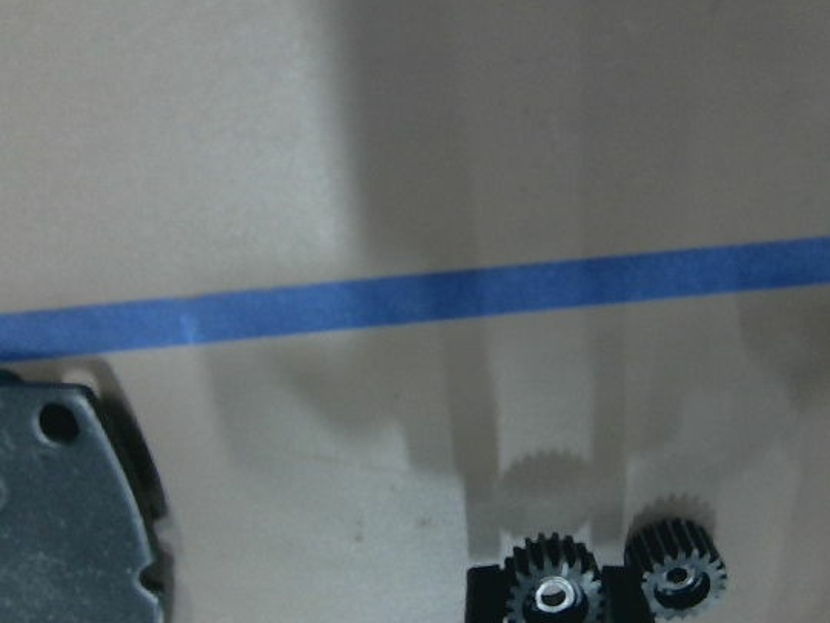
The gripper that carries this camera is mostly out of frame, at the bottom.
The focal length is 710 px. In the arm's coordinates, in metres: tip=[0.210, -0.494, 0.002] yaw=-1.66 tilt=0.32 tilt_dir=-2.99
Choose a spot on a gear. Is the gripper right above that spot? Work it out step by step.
Gear: pixel (555, 605)
Going straight down, the gripper lands at: (551, 610)
Error right in the picture ≈ 0.000 m
Error up in the picture ≈ 0.004 m
Picture right, in the arm's axes = (cos(yaw), sin(yaw)) = (cos(-1.66), sin(-1.66)) = (-0.089, -0.996)
Picture up, in the arm's axes = (-sin(yaw), cos(yaw)) = (0.996, -0.089)
Move = error right × picture right + error up × picture up = 0.000 × (-0.089, -0.996) + 0.004 × (0.996, -0.089) = (0.004, 0.000) m
New position = tip + move = (0.210, -0.494) + (0.004, 0.000) = (0.214, -0.494) m
Length of the move = √(0.004² + 0.000²) = 0.004 m
Lined up (within 0.02 m)? 0.004 < 0.02, so yes
